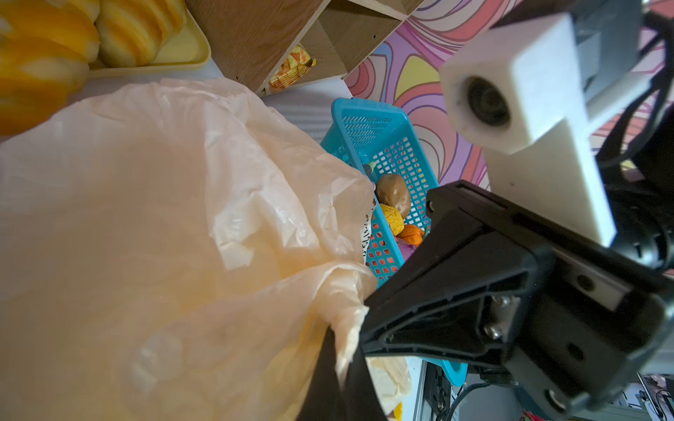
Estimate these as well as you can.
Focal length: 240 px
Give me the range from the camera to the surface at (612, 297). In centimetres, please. 8.2 centimetres
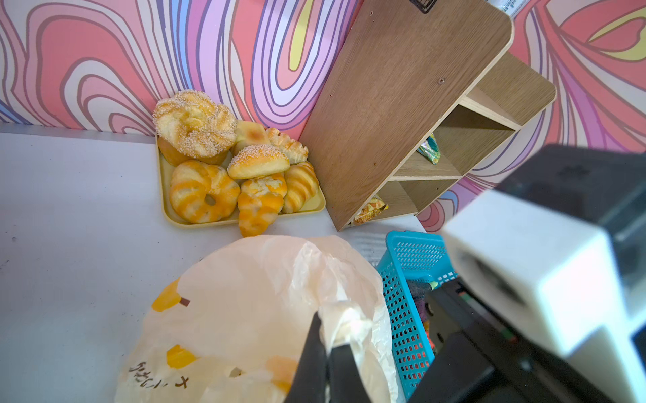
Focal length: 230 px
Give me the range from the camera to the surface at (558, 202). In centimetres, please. 5.7 centimetres
